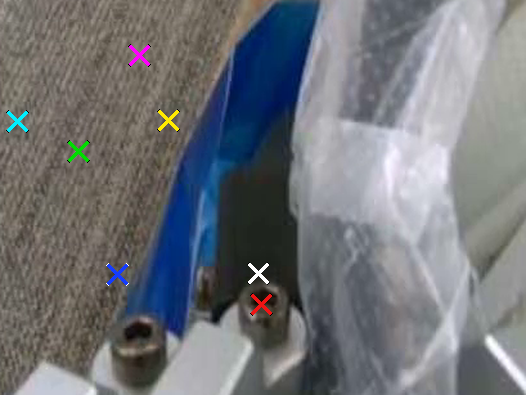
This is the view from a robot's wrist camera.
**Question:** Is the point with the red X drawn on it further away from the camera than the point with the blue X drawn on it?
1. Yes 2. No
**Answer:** 2

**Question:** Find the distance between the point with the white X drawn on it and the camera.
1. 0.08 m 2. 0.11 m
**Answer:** 2

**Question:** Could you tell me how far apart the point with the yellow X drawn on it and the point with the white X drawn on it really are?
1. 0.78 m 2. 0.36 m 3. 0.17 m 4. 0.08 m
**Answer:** 2

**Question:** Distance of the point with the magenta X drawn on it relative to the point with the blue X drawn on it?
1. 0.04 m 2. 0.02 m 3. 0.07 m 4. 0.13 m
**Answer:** 4

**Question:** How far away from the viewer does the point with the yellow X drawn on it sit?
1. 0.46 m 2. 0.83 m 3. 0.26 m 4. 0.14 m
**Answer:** 1

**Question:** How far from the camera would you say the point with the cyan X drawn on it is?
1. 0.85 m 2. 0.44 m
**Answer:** 2

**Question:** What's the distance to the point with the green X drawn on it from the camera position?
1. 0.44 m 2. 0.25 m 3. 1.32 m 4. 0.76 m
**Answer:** 1

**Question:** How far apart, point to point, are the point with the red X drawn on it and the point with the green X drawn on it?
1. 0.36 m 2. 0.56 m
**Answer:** 1

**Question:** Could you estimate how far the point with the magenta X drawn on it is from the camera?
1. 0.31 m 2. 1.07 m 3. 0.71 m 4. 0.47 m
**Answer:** 4

